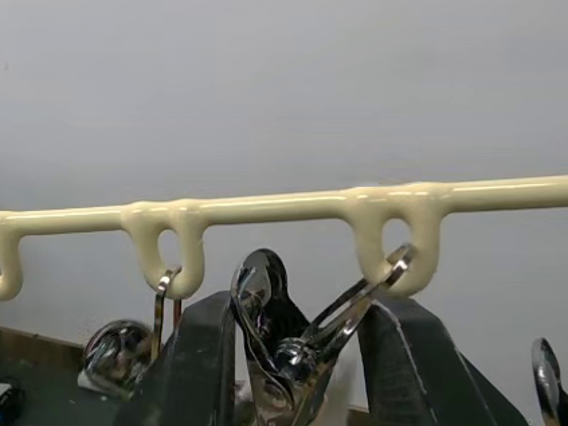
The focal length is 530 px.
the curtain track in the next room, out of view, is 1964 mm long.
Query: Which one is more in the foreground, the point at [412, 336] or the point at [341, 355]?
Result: the point at [412, 336]
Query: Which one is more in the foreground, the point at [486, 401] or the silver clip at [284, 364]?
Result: the point at [486, 401]
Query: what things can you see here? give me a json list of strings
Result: ["cream rod with loops", "shiny metal clips", "dark gripper fingers", "pale grey background", "dark surface with a brown edge"]
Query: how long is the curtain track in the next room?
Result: the curtain track in the next room is 1964 mm long.
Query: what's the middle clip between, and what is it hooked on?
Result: it's between the two dark gripper fingers and hooked on a loop of the cream rod.
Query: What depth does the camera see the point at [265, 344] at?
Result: 3.8 inches
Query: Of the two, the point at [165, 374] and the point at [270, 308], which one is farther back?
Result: the point at [270, 308]
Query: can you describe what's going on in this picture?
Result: a cream-coloured rod with loops along it runs across the view in front of a plain pale grey background. shiny metal clips are near it, and two dark gripper fingers reach up from the bottom around the middle one. a dark surface with a brown edge shows in the lower left.
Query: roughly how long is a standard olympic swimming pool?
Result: an olympic swimming pool is 50 metres long.
